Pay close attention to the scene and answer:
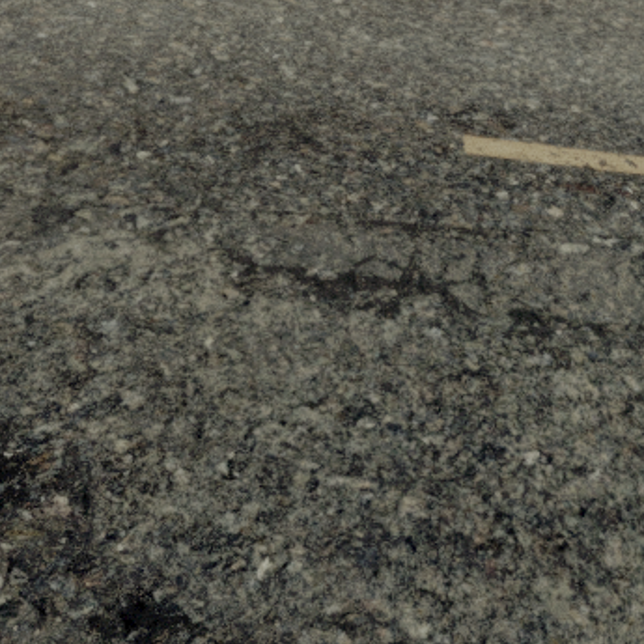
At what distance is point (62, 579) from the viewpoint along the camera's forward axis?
2243 mm

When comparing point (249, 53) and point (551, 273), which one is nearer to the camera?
point (551, 273)

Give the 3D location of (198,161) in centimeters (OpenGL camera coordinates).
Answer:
(-64, 86, -346)

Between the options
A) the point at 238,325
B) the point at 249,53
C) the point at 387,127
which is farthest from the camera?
the point at 249,53

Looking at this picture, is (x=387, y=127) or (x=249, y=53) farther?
(x=249, y=53)

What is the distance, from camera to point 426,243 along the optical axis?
3.16m

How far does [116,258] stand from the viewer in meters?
3.05

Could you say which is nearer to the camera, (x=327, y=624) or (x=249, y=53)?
(x=327, y=624)

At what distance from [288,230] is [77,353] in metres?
1.14

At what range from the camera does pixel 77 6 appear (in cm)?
430

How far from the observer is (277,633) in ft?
6.96

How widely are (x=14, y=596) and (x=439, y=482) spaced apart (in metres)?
1.58

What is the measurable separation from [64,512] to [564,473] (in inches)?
78.6

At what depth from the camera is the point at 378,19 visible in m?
4.45

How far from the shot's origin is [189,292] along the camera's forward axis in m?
2.94

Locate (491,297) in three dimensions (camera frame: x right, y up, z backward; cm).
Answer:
(87, 12, -296)

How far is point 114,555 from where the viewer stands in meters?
2.29

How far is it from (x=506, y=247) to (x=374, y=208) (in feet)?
2.47

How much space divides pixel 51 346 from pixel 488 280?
6.69ft

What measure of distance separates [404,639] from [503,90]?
3.46 metres

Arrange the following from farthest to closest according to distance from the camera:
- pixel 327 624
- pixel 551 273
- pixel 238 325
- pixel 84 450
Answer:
pixel 551 273, pixel 238 325, pixel 84 450, pixel 327 624

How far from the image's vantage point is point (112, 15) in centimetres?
426

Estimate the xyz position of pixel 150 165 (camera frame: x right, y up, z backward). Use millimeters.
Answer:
(-879, 823, -3429)
